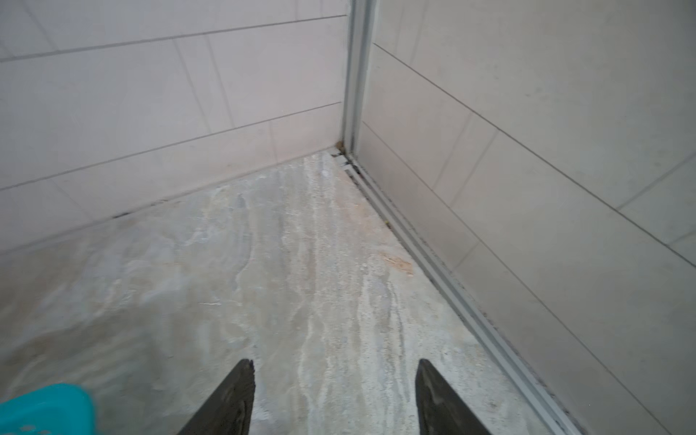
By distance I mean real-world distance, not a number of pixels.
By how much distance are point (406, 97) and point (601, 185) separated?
0.229 meters

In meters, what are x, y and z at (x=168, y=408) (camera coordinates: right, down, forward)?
(-0.172, 0.170, 0.249)

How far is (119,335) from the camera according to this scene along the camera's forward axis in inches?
11.21

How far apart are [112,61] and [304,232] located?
0.962ft

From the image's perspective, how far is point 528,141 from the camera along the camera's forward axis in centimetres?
22.8

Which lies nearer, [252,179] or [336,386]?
[336,386]

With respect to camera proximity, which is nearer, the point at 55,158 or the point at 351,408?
the point at 351,408

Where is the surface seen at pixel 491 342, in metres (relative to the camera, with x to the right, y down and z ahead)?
(0.204, 0.138, 0.322)

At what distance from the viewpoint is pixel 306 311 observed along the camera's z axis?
0.310 metres

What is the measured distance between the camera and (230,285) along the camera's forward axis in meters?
0.324

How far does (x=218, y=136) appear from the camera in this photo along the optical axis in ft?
1.298

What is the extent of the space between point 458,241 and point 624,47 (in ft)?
0.759

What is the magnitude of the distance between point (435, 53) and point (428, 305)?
0.284 meters

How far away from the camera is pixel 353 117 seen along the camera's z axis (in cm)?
45.8

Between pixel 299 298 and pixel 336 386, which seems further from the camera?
pixel 299 298

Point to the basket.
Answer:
(45, 410)

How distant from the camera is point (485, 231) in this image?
1.006 feet

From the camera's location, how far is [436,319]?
0.313 m
